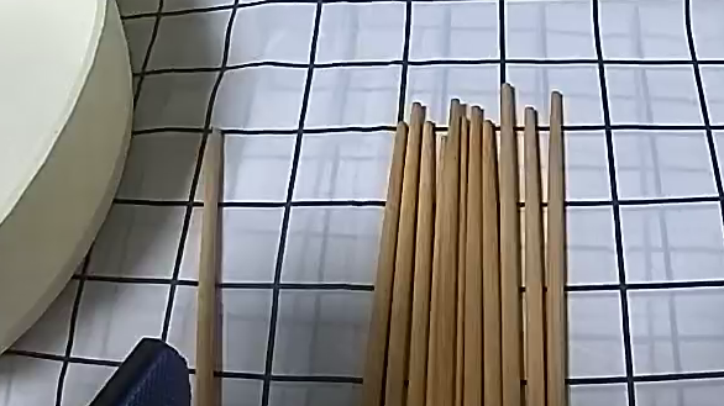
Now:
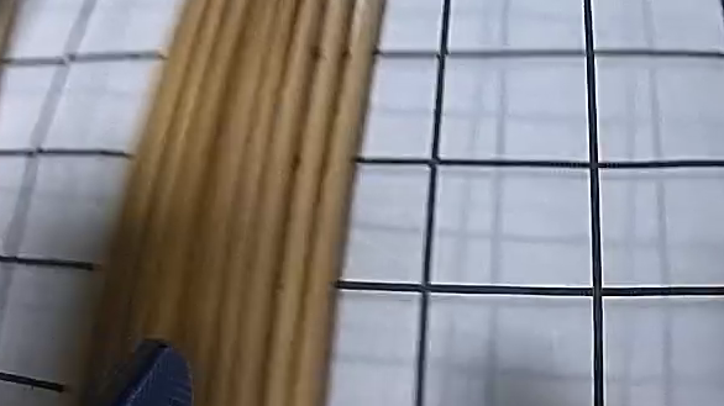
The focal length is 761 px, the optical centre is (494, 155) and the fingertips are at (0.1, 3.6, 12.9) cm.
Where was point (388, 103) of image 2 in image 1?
[581, 242]
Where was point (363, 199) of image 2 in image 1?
[575, 317]
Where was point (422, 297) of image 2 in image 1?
[628, 386]
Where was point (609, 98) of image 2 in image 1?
out of view
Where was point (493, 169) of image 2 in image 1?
[665, 289]
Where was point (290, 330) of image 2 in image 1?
out of view
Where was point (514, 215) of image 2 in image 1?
[684, 322]
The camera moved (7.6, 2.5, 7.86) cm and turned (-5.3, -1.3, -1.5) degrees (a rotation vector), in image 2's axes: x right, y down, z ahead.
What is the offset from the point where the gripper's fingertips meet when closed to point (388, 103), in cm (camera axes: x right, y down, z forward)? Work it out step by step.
Same point in image 1: (581, 242)
Lens distortion: small
With the camera's turn undone = (581, 242) rotated by (5.3, 1.3, 1.5) degrees = (597, 174)
Parallax in x = 597 - 388 = 209 px
Pixels from centre = 597 - 494 = 103 px
Depth = (focal length · move right - pixels from centre · move ahead) / parallax = (761 · 7.6 - 103 · 7.86) / 209 = (5783.6 - 809.58) / 209 = 4974.02 / 209 = 23.8 cm
Right of the camera = (x - centre x) · depth / focal length = (388 - 494) · 23.8 / 761 = -3.3 cm
Down from the camera = (y - centre y) · depth / focal length = (103 - 155) · 23.8 / 761 = -1.6 cm
From the fingertips = (right, down, depth) - fingertips = (-3.3, -1.6, 23.8) - (0.1, 3.6, 12.9) = (-3.4, -5.2, 10.9) cm
Between the fingers? no
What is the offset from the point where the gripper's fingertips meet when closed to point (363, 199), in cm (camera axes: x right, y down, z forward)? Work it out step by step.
Same point in image 1: (575, 317)
Lens distortion: small
With the camera's turn undone = (575, 317) rotated by (5.3, 1.3, 1.5) degrees = (588, 247)
Parallax in x = 588 - 363 = 225 px
Pixels from centre = 588 - 494 = 94 px
Depth = (focal length · move right - pixels from centre · move ahead) / parallax = (761 · 7.6 - 94 · 7.86) / 225 = (5783.6 - 738.84) / 225 = 5044.76 / 225 = 22.4 cm
Right of the camera = (x - centre x) · depth / focal length = (363 - 494) · 22.4 / 761 = -3.9 cm
Down from the camera = (y - centre y) · depth / focal length = (199 - 155) · 22.4 / 761 = 1.3 cm
From the fingertips = (right, down, depth) - fingertips = (-3.9, 1.3, 22.4) - (0.1, 3.6, 12.9) = (-4.0, -2.3, 9.5) cm
Between the fingers? no
